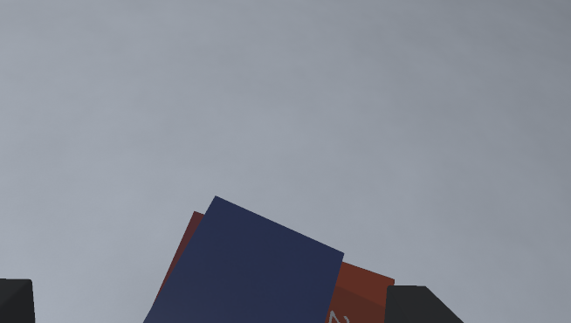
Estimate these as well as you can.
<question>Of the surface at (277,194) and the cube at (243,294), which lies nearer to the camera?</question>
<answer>the cube at (243,294)</answer>
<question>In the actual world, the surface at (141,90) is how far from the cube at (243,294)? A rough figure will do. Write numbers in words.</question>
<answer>twenty-four centimetres</answer>
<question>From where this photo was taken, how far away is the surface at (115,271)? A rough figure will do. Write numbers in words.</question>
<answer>twenty-three centimetres</answer>
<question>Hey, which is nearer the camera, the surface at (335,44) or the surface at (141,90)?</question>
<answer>the surface at (141,90)</answer>
